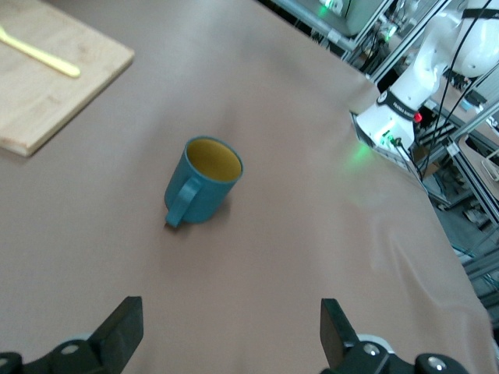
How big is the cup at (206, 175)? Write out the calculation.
True size ≈ 12.1 cm
Edge pixels: (186, 222), (221, 142)
Apparent size = √((221 - 186)² + (222 - 142)²) = 87 px
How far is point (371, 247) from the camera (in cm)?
60.6
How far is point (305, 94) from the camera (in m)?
0.961
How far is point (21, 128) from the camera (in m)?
0.367
